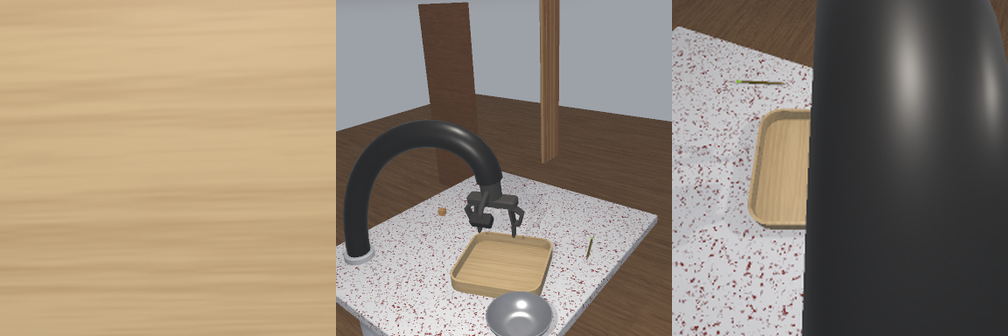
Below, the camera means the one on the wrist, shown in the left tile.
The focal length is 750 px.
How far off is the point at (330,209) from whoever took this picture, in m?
0.233

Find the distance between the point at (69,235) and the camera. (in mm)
244

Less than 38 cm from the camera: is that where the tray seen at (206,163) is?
Yes

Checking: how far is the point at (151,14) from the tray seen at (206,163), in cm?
4.7

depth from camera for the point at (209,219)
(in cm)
23.8

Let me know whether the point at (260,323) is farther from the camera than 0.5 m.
No

